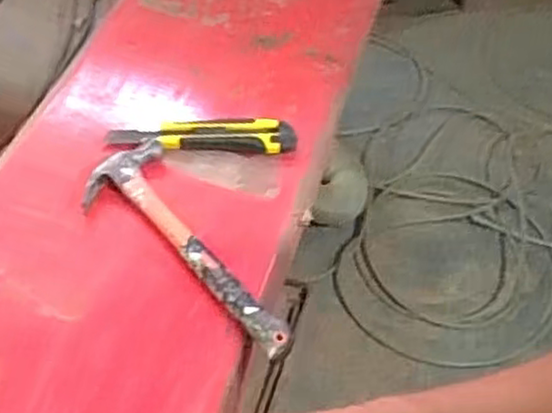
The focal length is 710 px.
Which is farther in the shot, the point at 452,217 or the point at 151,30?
the point at 452,217

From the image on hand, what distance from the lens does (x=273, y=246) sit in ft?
2.265

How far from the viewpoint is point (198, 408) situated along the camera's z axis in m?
0.591

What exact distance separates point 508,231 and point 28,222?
1.439 m

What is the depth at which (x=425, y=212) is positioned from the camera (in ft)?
6.171

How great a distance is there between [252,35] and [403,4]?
58.02 inches

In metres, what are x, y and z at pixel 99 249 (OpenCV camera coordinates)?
(-0.165, 0.040, 0.663)

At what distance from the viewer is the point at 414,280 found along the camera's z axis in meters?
1.749

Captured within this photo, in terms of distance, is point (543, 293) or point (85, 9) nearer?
point (543, 293)

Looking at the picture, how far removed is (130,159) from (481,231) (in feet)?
4.386

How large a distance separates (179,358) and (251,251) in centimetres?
12.9

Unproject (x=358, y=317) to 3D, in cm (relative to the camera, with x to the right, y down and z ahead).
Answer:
(19.4, 26.0, 167.4)

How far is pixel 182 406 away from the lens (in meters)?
0.592

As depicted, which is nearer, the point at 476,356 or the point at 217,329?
the point at 217,329

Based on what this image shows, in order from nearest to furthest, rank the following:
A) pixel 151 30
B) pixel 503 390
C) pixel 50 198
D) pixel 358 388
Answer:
pixel 503 390 → pixel 50 198 → pixel 151 30 → pixel 358 388

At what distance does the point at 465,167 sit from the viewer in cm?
197.0

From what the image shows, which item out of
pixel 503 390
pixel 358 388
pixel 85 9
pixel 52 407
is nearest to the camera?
pixel 503 390

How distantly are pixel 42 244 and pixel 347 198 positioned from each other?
49.18 inches

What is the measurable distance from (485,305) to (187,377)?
1.273m

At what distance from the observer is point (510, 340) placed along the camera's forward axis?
171.6 cm

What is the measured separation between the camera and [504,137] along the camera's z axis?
2047 mm

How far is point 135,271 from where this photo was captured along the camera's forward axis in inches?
25.73

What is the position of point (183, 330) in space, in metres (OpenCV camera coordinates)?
(-0.081, 0.109, 0.624)
